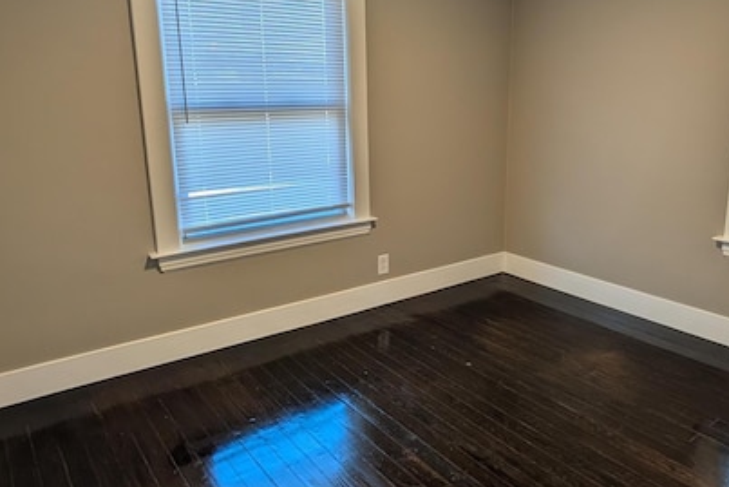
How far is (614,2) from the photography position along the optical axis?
338cm

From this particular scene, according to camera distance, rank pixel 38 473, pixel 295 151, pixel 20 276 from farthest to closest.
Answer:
pixel 295 151, pixel 20 276, pixel 38 473

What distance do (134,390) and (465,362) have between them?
1639 millimetres

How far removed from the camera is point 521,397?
275 centimetres

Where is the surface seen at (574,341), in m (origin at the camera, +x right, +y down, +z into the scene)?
(1.21, 0.56, 3.31)

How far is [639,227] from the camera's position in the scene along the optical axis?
3518mm

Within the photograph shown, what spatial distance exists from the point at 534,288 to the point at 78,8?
3.18 meters

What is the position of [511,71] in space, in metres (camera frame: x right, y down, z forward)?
(1.06, -1.24, 4.14)

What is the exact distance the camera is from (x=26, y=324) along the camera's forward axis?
2.84 m

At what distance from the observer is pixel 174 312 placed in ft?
10.6

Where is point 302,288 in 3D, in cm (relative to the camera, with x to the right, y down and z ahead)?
(-36, 27, 363)

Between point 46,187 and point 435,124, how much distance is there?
7.39ft

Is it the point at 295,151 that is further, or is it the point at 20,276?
the point at 295,151

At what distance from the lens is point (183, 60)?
2946 millimetres

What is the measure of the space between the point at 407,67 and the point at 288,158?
38.6 inches

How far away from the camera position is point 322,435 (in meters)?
2.53

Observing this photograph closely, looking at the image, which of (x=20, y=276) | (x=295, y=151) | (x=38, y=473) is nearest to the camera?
(x=38, y=473)

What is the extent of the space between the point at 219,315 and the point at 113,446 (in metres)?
0.97

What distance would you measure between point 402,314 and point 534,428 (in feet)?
4.72

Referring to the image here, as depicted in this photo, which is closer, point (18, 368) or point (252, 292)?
point (18, 368)

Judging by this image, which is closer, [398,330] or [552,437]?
[552,437]

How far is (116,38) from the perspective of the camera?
278 cm

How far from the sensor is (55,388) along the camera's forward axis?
9.66ft
